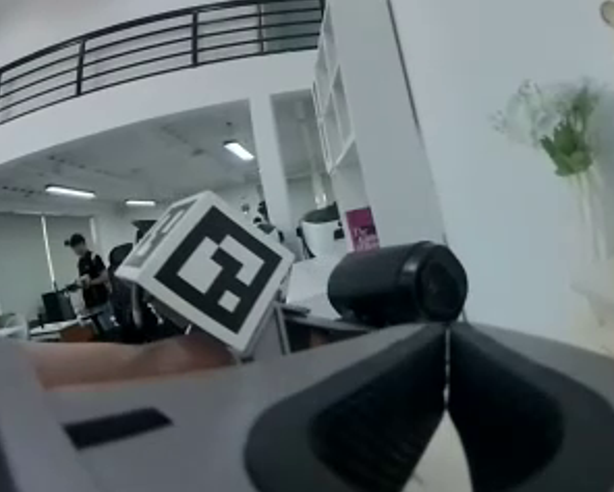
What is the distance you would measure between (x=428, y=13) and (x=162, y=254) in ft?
3.276

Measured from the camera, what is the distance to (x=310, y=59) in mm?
3193

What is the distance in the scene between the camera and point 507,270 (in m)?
0.717

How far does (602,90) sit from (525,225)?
1.246 ft

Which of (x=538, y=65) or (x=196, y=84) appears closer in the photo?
(x=538, y=65)

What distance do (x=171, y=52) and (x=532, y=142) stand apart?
14.245ft

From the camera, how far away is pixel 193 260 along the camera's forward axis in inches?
7.08

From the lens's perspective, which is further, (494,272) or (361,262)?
(494,272)

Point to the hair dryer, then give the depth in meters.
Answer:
(395, 283), 0.228 meters

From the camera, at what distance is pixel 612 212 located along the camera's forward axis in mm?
283

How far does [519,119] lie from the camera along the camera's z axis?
0.300 metres

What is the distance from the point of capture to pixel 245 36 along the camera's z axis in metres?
3.446

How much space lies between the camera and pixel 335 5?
107.9cm

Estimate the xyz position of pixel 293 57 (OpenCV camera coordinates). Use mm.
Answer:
(-284, -2028, 3202)

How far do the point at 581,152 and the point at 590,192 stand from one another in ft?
0.189

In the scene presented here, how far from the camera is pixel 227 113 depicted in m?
3.702

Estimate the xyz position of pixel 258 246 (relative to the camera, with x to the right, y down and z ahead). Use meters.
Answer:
(-0.028, 0.000, 0.196)

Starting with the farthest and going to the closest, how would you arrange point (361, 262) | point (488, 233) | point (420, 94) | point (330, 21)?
point (330, 21) > point (420, 94) > point (488, 233) > point (361, 262)
